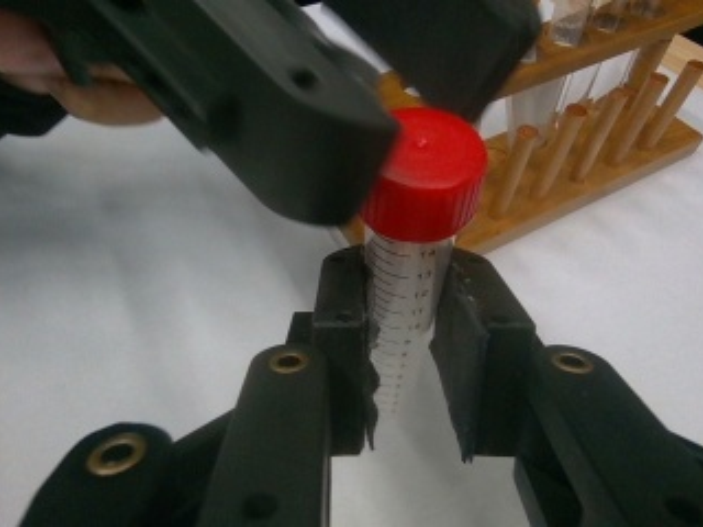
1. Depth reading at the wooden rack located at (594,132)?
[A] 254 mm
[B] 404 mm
[A]
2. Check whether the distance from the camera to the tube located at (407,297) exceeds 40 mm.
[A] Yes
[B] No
[A]
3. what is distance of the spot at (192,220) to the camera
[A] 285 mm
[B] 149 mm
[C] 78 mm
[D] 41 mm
[A]
